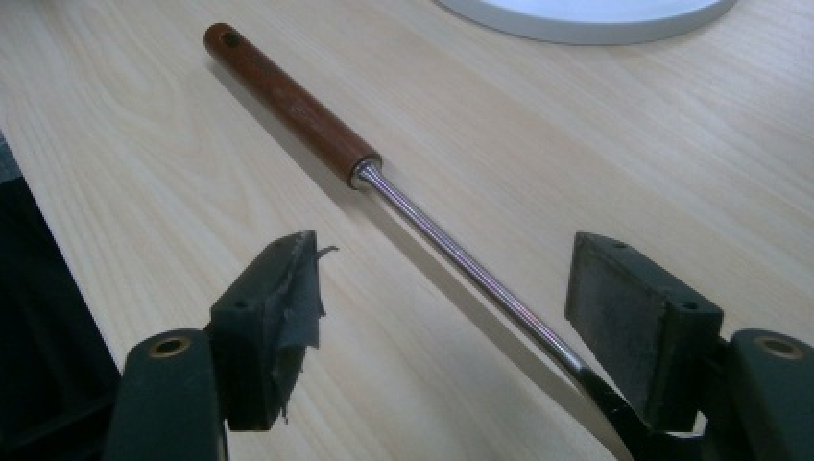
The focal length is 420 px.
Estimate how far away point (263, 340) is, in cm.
6.7
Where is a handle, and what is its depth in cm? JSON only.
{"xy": [321, 129], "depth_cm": 16.4}
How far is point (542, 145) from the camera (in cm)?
17.9
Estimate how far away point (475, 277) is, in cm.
14.5
